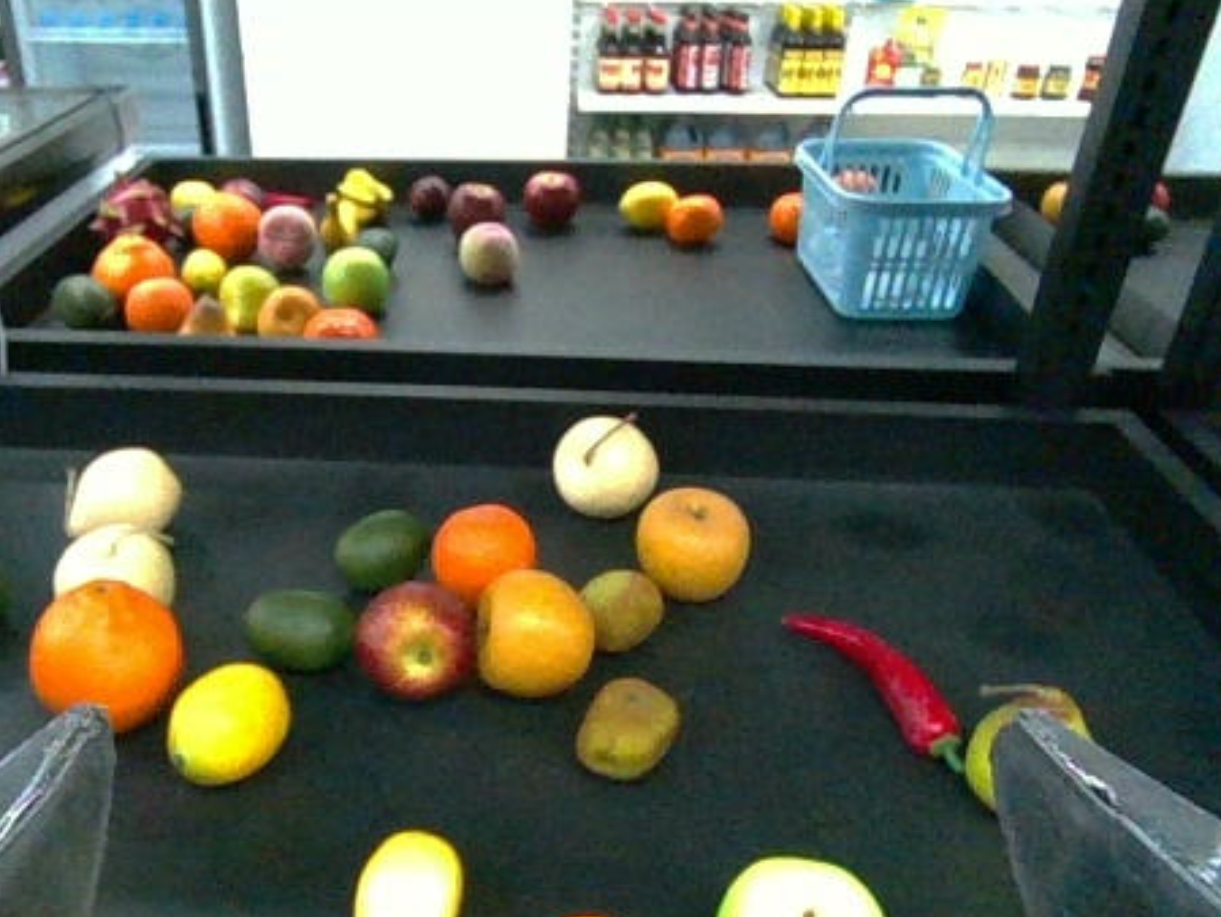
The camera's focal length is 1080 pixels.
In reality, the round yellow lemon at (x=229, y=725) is 78 mm wide.
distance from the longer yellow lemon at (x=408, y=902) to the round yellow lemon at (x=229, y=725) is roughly 166 mm
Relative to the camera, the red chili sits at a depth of 734 mm.
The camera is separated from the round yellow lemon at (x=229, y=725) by 655 mm.
